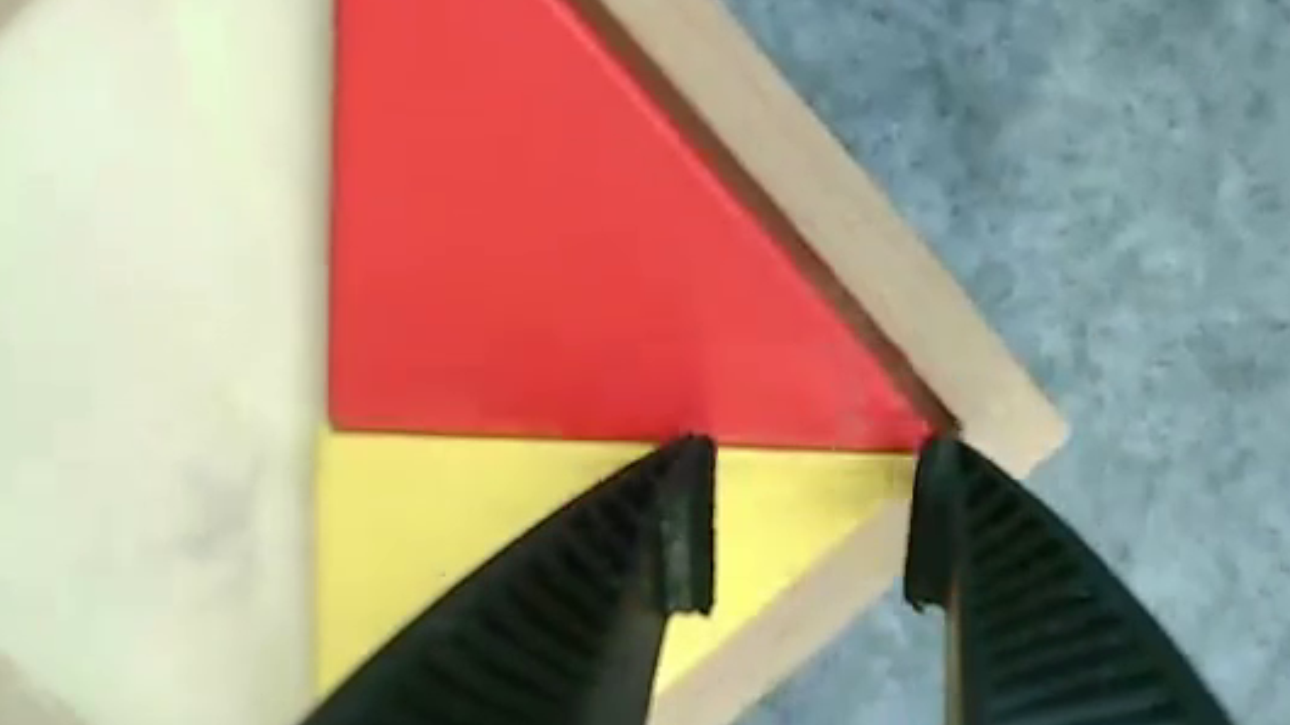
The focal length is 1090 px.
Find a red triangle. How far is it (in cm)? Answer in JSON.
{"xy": [548, 271], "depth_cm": 12.2}
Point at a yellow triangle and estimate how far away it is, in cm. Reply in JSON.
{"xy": [419, 509], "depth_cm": 12.5}
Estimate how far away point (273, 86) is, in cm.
11.8
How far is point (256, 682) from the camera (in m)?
0.129
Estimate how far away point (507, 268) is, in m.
0.122
